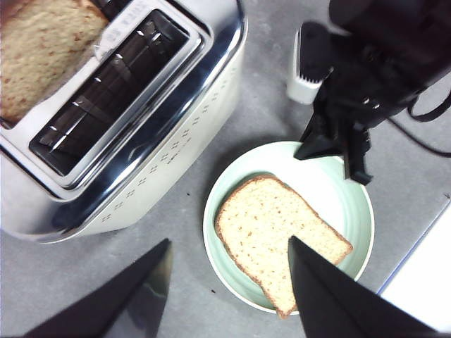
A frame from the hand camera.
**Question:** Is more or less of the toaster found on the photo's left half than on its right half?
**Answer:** more

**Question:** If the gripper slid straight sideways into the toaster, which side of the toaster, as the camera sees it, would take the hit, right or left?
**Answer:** right

